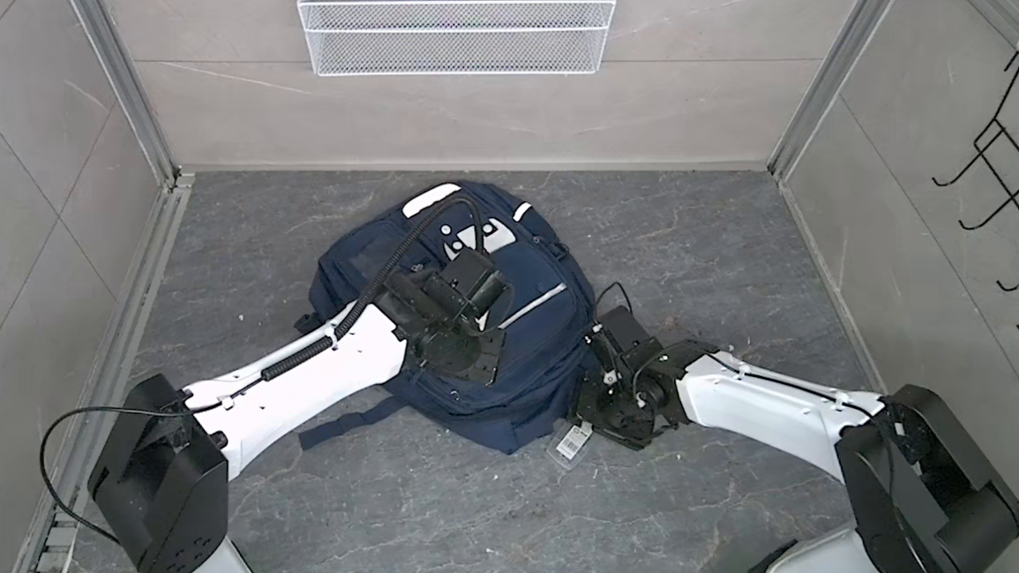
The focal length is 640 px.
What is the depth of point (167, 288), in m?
1.067
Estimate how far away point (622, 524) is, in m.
0.829
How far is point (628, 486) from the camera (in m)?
0.860
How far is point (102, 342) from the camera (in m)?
1.055
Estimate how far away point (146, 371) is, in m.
0.971
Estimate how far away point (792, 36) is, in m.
1.056
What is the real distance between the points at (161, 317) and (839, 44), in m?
1.187
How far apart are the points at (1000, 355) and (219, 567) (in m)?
0.922
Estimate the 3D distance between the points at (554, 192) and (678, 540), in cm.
60.5
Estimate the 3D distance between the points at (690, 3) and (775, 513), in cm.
74.4
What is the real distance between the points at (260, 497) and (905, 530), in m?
0.709
